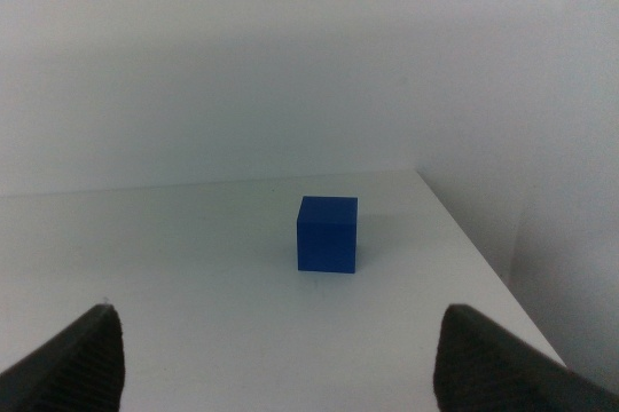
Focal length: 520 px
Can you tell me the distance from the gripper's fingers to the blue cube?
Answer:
Approximately 336 mm
